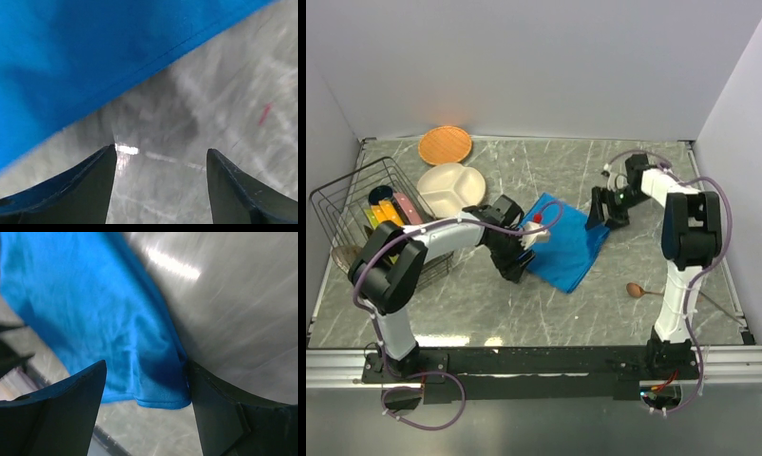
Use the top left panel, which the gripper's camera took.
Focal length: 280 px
- Please find the distance between the napkin seen at [87, 20] and the gripper's fingertips. Give it in centimeters. No need to be exact. Spell it out.
- seven centimetres
